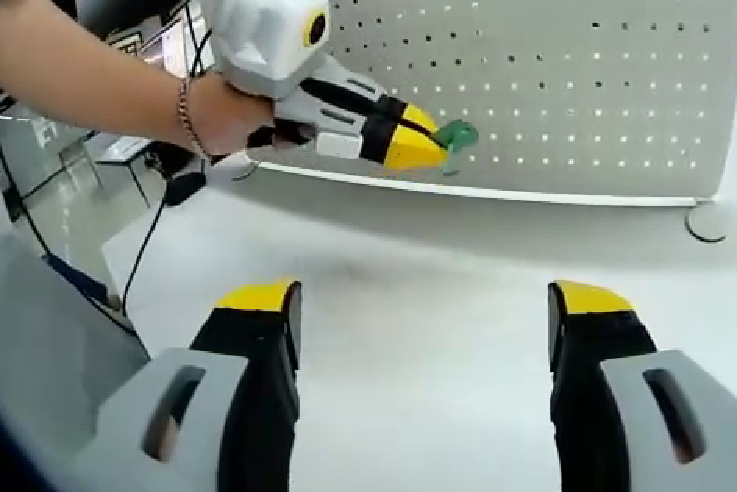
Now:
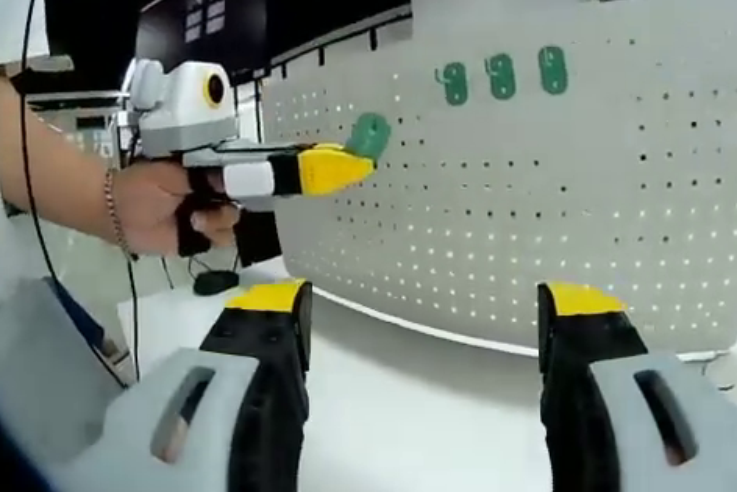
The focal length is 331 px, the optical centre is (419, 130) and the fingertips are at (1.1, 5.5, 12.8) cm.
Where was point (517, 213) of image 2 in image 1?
[462, 61]
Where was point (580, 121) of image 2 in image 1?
out of view
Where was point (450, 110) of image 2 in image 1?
out of view
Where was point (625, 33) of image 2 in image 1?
out of view
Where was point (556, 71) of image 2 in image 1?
out of view
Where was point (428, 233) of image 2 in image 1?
[373, 85]
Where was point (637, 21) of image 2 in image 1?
out of view
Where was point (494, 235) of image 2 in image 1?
[441, 86]
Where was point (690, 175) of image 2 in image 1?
[648, 16]
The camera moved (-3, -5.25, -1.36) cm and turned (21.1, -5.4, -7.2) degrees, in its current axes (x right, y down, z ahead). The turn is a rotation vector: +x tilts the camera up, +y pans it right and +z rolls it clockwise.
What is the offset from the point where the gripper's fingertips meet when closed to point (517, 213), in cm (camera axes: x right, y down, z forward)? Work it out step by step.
Same point in image 1: (462, 61)
Lens distortion: too large to triangulate
Depth ≈ 31.4 cm
Right of the camera ≈ 9.8 cm
Down from the camera ≈ 8.3 cm
From the fingertips = (right, down, depth) - fingertips = (9.8, 8.3, 31.4) - (1.1, 5.5, 12.8) = (8.7, 2.8, 18.6) cm
Would closing now pinch that exact spot? no
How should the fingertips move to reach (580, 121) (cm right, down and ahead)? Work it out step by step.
Same point in image 1: out of view, so can't triangulate
Depth ≈ 27.5 cm
Right of the camera ≈ 14.5 cm
Down from the camera ≈ -0.8 cm
From the fingertips = (right, down, depth) - fingertips = (14.5, -0.8, 27.5) - (1.1, 5.5, 12.8) = (13.4, -6.3, 14.7) cm
Would closing now pinch that exact spot? no
